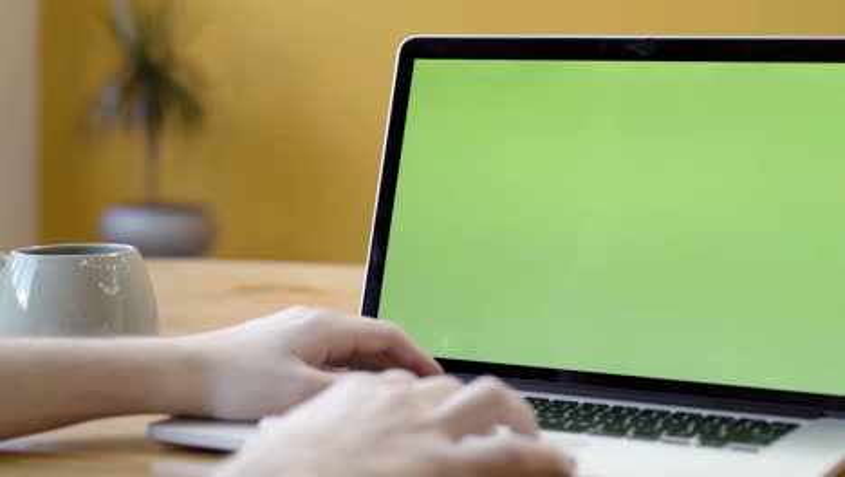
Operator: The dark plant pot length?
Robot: About 21 centimeters, I think.
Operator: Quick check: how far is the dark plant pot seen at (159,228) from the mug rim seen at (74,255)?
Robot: Straight line: 260 centimeters.
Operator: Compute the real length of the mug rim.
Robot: close to 8 centimeters
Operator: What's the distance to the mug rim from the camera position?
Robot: It's roughly 119 centimeters from the lens.
